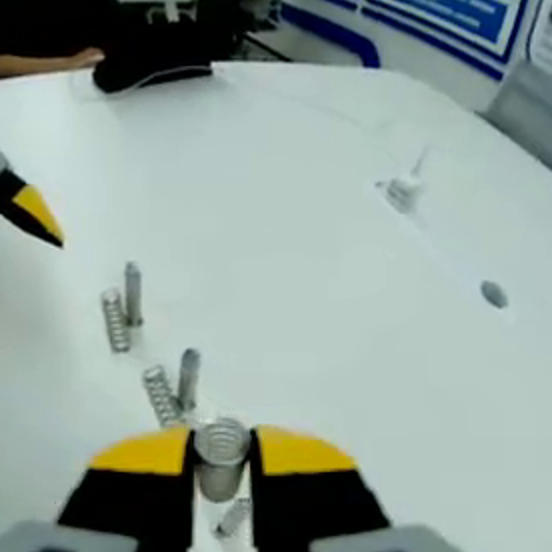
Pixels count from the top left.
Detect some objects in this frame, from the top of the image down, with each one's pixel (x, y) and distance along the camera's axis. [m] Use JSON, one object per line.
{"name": "metal pin", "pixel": [133, 277], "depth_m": 0.279}
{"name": "metal pin", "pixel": [191, 361], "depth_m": 0.229}
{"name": "metal pin", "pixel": [223, 445], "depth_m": 0.114}
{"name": "metal pin", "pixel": [239, 513], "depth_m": 0.184}

